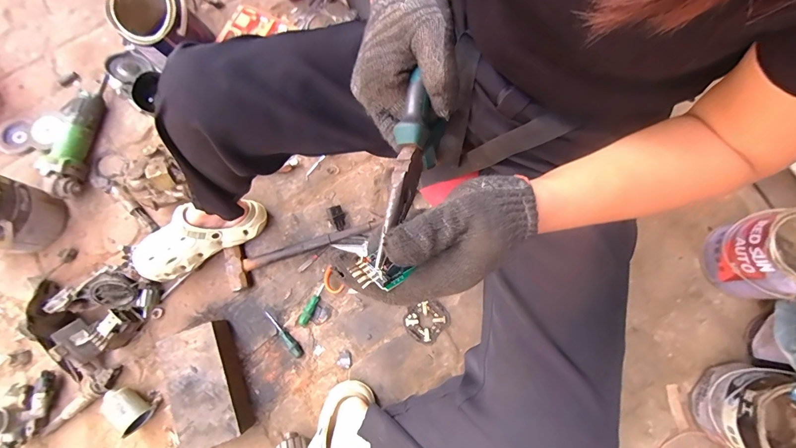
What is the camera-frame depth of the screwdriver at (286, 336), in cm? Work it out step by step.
Edges: (266, 310), (299, 357)
Real size across the view ≈ 12.2 cm
Size in pixels = √((299 − 266)² + (357 − 310)²) = 57 px
Focal length ≈ 350 px
Depth = focal length × real size ÷ size in pixels = 350 × 12.2 ÷ 57 = 74.9 cm
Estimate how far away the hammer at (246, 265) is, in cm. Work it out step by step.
Edges: (224, 253), (380, 224)
Real size across the view ≈ 34.4 cm
Size in pixels = √((380 − 224)² + (253 − 224)²) = 159 px
Depth = focal length × real size ÷ size in pixels = 350 × 34.4 ÷ 159 = 75.7 cm
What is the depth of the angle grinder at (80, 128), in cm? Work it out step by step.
Edges: (104, 75), (70, 197)
Real size across the view ≈ 28.2 cm
Size in pixels = √((104 − 70)² + (197 − 75)²) = 127 px
Depth = focal length × real size ÷ size in pixels = 350 × 28.2 ÷ 127 = 77.7 cm
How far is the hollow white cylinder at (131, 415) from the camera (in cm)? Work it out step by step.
Edges: (108, 390), (140, 426)
Real size across the view ≈ 9.4 cm
Size in pixels = √((140 − 108)² + (426 − 390)²) = 48 px
Depth = focal length × real size ÷ size in pixels = 350 × 9.4 ÷ 48 = 68.5 cm
